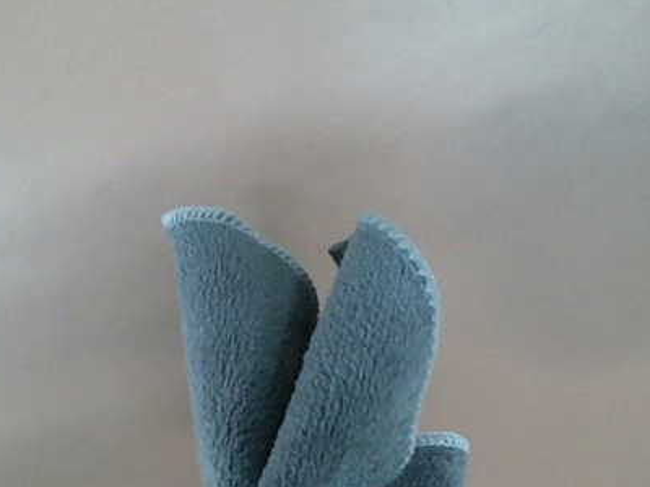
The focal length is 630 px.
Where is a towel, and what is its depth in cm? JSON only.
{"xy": [322, 418], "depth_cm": 15.6}
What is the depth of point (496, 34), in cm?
33.9
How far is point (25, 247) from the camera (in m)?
0.420
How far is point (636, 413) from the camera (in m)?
0.407
